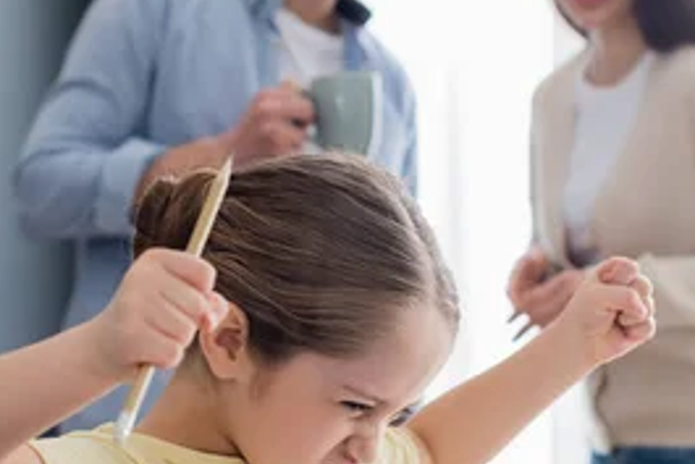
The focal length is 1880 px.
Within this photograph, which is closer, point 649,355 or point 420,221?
point 420,221

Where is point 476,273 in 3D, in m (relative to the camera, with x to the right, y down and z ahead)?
(0.20, 0.07, 2.93)

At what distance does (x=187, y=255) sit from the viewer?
0.90m

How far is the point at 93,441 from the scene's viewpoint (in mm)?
1180

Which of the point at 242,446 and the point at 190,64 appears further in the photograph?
the point at 190,64

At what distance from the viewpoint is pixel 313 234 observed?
1233mm

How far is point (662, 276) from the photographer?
2079mm

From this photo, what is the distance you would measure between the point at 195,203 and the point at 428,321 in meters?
0.17

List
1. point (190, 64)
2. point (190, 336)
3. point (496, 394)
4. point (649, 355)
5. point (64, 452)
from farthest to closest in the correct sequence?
point (190, 64) > point (649, 355) > point (496, 394) > point (64, 452) > point (190, 336)

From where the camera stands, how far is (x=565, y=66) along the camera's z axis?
242cm

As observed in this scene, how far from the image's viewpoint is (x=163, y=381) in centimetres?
241

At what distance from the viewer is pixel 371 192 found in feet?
4.14

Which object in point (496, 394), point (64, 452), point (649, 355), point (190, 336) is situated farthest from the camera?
point (649, 355)

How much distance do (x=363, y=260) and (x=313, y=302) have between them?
0.05m

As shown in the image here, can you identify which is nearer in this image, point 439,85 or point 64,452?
point 64,452

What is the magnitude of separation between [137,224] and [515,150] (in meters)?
1.68

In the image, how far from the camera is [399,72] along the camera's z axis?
272 cm

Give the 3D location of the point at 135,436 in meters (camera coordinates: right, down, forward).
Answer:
(-0.14, 0.14, 1.26)

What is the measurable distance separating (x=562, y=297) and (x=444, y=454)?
64 centimetres

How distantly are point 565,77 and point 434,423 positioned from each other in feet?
3.34

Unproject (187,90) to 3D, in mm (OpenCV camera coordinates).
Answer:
(-218, -193, 2570)

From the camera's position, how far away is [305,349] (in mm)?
1210

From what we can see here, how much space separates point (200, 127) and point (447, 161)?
529mm
